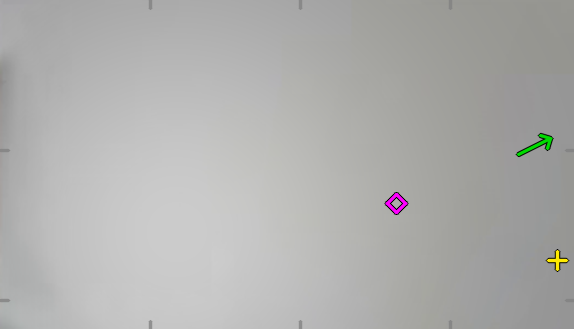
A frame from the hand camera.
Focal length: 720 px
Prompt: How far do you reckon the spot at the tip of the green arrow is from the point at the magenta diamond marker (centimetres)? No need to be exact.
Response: The point at the magenta diamond marker lies at a distance from the spot at the tip of the green arrow of about 12 centimeters.

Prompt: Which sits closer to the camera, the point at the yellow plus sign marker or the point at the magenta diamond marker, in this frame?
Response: The point at the yellow plus sign marker and the point at the magenta diamond marker differ in depth, and the closer of them is the point at the yellow plus sign marker.

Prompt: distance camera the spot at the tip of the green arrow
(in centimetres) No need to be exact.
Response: Seen from the camera, the spot at the tip of the green arrow lies at a depth of 42 centimeters.

